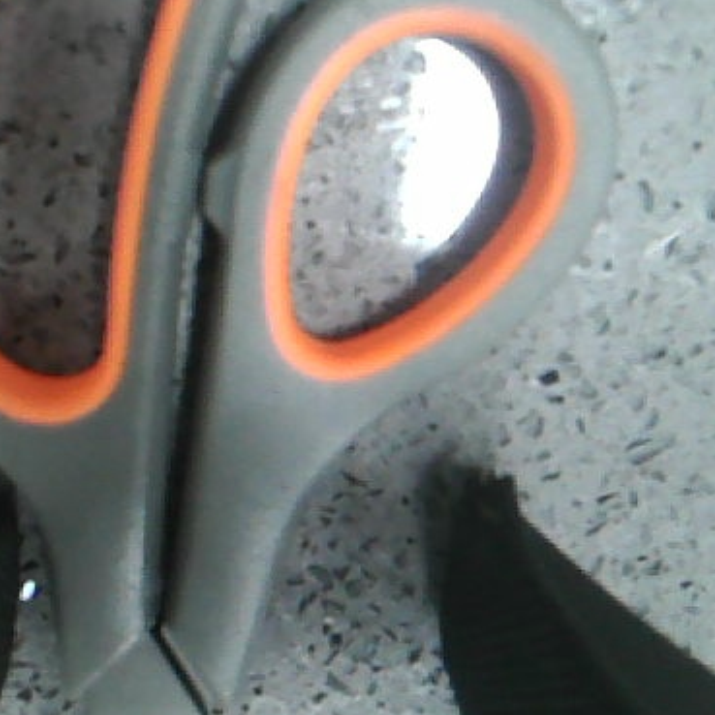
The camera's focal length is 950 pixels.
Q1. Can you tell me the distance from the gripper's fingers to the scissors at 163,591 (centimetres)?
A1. Distance is 1.0 centimetres.

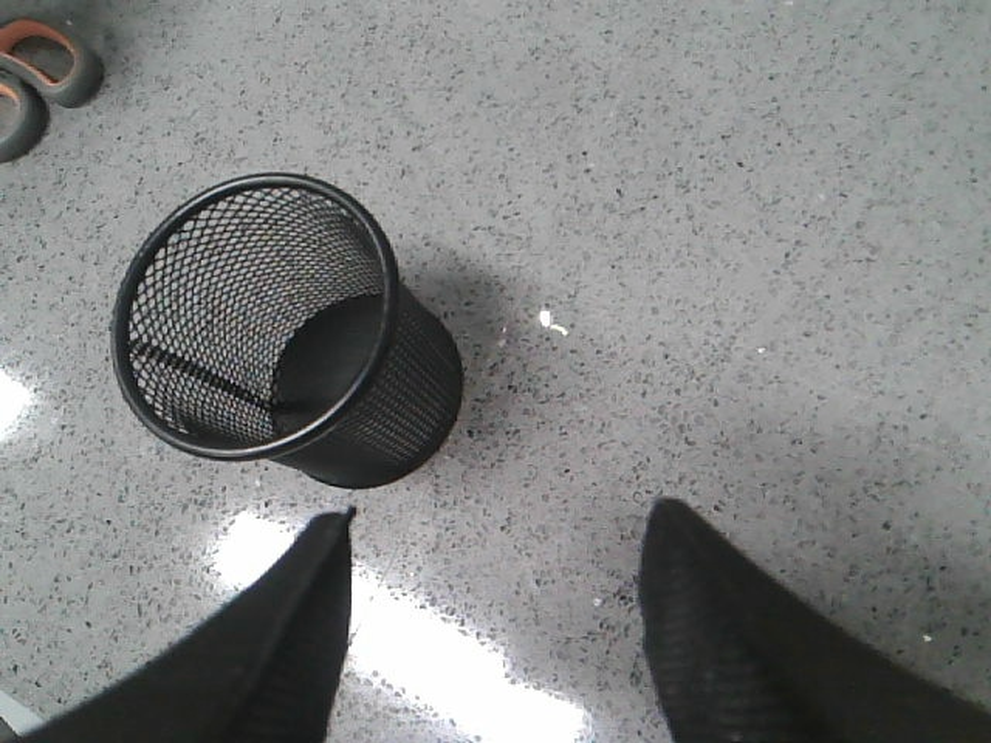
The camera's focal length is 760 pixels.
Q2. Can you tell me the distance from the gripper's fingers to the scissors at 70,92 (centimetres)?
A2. Distance is 37.8 centimetres.

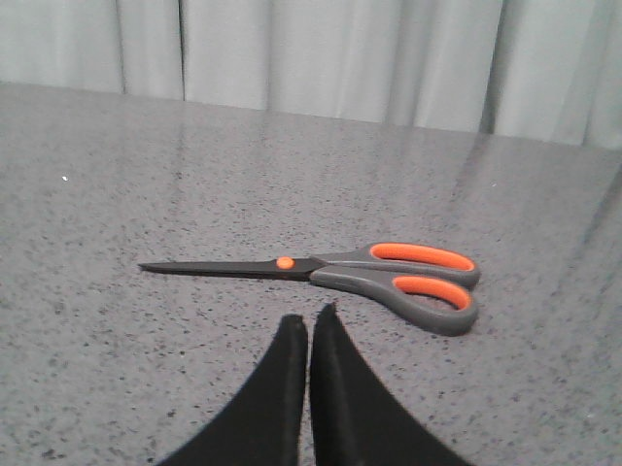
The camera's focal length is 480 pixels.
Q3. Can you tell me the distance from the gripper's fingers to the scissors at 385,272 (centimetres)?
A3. Distance is 17.1 centimetres.

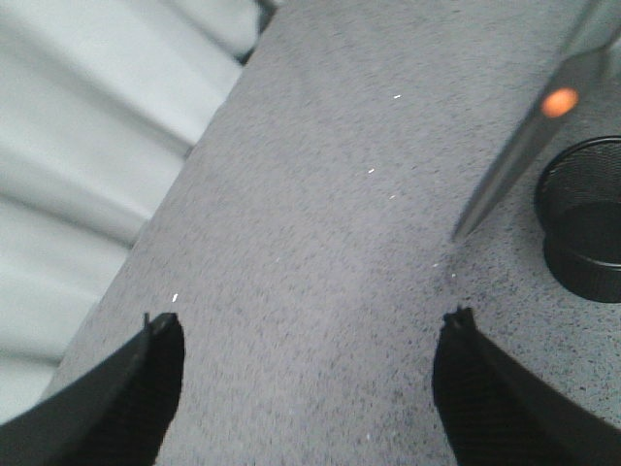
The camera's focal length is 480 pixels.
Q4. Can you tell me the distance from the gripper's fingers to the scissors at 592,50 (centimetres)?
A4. Distance is 16.0 centimetres.

